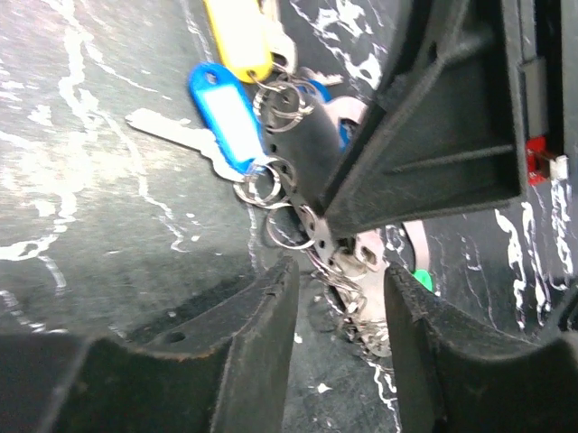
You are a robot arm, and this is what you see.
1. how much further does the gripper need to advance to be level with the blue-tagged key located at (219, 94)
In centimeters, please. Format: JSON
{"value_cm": 6.0}
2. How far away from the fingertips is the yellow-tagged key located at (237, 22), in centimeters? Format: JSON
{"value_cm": 11.5}
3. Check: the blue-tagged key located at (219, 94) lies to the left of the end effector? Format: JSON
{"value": true}
